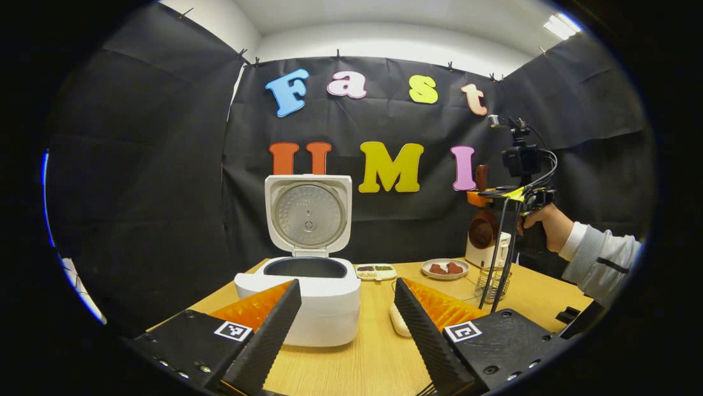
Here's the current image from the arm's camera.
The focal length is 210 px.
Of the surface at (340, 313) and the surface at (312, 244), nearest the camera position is the surface at (340, 313).
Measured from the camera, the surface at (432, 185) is 98 centimeters away.
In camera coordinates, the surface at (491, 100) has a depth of 88 centimeters.
